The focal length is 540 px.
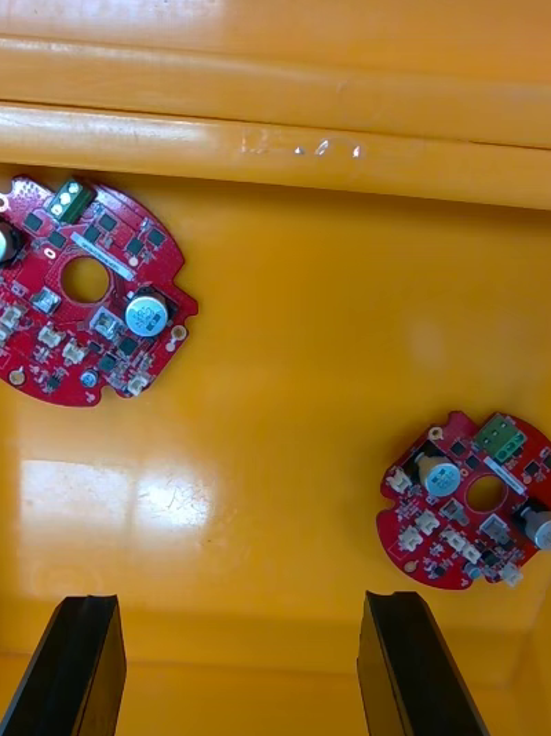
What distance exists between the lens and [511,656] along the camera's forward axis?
312mm

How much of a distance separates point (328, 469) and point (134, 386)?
9.9 centimetres

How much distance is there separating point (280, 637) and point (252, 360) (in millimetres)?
166

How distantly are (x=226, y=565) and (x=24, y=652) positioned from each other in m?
0.134

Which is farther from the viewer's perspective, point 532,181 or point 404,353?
point 404,353

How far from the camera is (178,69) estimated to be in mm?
133

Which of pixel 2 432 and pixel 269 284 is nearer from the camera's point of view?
pixel 269 284

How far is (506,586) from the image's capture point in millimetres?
290

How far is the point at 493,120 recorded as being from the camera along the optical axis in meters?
0.140

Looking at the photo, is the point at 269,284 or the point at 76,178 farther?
the point at 269,284

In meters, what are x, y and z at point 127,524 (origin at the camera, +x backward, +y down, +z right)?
(-0.267, 0.078, -0.074)

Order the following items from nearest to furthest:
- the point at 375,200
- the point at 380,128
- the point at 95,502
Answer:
the point at 380,128 < the point at 375,200 < the point at 95,502

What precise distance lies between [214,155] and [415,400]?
0.147 metres

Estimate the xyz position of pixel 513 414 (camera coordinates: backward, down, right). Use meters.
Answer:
(-0.249, 0.021, 0.107)

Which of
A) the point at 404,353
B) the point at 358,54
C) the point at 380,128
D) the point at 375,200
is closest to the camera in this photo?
the point at 380,128

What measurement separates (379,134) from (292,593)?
0.764ft

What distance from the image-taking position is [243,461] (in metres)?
0.254

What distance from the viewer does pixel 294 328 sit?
229mm

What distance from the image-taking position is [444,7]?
0.606 ft

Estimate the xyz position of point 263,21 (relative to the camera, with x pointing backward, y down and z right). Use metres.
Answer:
(-0.184, -0.120, -0.004)

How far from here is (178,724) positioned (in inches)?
11.09

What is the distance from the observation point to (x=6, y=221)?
0.654ft

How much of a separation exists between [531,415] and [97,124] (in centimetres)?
21.4
